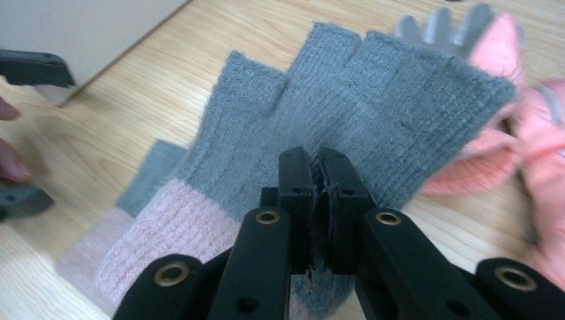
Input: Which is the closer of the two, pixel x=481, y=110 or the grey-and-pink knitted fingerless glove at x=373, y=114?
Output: pixel x=481, y=110
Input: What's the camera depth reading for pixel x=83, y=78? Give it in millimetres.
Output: 279
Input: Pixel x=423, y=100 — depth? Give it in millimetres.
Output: 96
